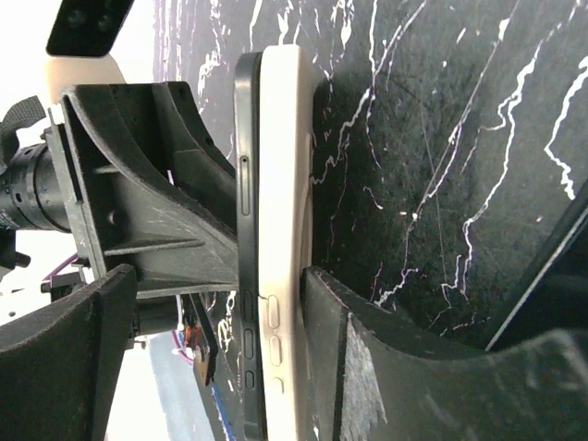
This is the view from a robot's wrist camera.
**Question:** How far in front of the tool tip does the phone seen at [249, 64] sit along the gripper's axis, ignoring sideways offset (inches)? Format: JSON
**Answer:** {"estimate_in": 1.7}

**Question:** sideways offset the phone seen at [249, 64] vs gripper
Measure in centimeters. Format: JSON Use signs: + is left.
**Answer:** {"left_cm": -1.2}

